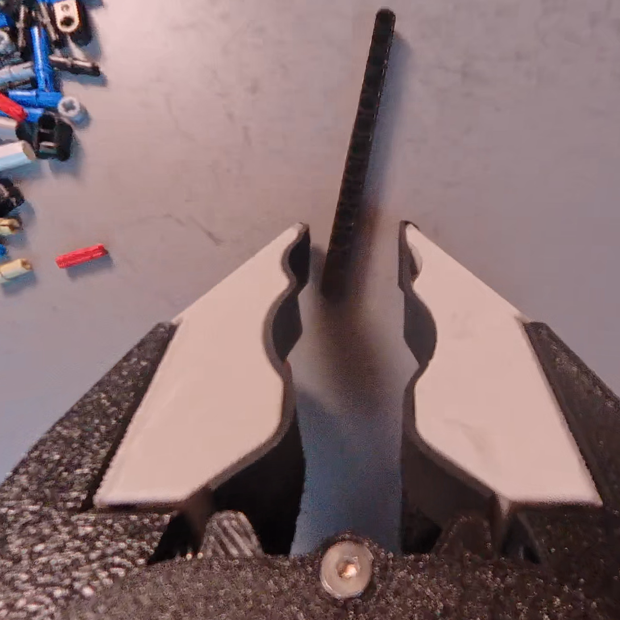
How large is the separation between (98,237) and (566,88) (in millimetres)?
174

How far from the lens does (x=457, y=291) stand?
10.3cm

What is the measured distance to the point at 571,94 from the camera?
14.9cm

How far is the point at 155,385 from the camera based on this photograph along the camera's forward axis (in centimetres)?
8.5

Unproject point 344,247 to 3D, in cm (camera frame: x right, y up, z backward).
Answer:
(1.3, 2.2, -15.0)

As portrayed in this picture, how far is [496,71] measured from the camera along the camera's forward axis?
0.153 m

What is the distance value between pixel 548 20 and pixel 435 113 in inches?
2.18

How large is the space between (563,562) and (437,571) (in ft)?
0.056

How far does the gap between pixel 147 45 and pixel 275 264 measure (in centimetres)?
11.1

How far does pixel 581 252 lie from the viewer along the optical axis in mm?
147

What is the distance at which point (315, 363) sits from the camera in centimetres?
15.6

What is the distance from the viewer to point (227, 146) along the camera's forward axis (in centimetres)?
16.3

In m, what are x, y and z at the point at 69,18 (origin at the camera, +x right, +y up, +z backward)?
(-0.082, 0.103, -0.164)

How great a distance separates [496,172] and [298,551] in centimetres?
14.3

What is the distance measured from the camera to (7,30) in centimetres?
17.1

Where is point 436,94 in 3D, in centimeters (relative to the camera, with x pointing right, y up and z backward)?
(4.6, 7.8, -15.5)

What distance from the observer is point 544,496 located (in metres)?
0.063
